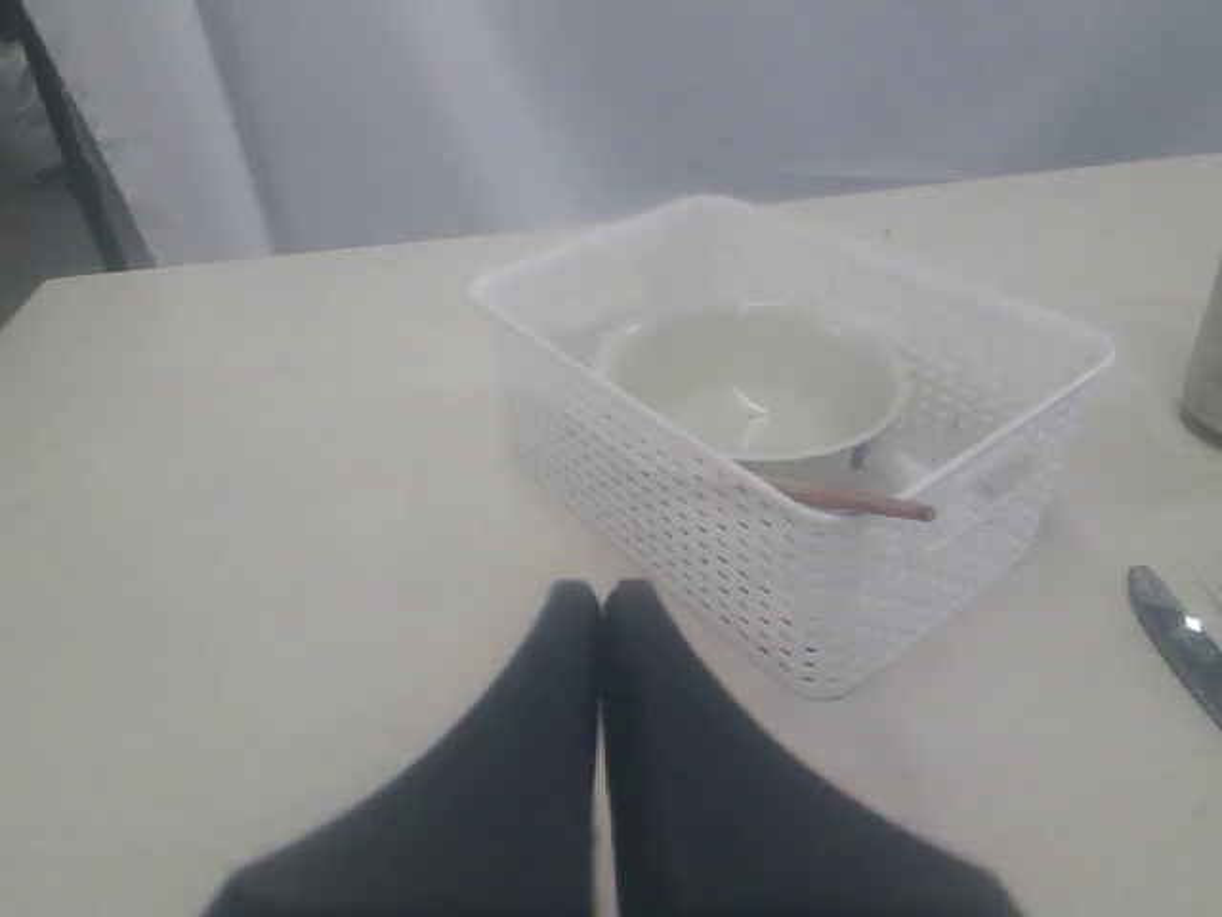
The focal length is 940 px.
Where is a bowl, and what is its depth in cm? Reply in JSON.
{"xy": [743, 383], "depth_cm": 47.2}
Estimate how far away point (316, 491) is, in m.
0.443
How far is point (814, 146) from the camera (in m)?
0.953
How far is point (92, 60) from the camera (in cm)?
80.1
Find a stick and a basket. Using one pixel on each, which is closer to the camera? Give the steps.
Stick: at (858, 501), depth ~ 26.9 cm
Basket: at (669, 516), depth ~ 33.5 cm
Depths: 26.9 < 33.5
Answer: stick
